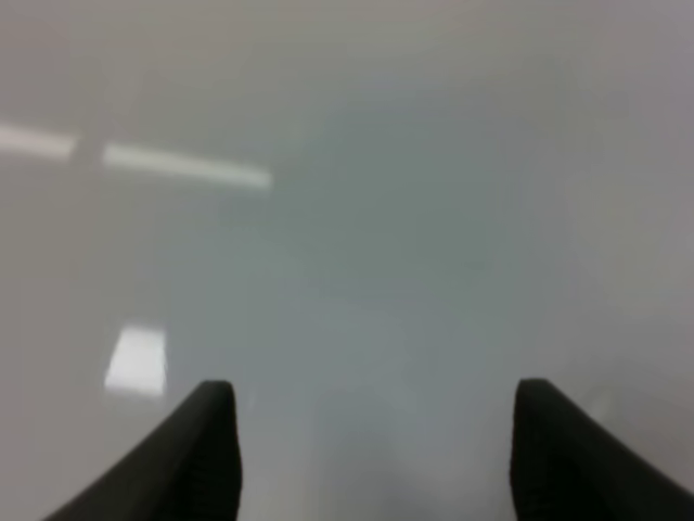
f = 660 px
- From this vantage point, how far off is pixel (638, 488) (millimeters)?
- 100 mm
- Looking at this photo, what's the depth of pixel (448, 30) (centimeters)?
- 43.7 cm
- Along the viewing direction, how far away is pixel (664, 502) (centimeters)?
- 9.1 cm
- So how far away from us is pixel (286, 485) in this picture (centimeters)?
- 32.3 cm
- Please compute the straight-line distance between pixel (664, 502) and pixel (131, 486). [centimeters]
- 7.8 cm
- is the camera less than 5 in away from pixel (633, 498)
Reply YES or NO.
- YES
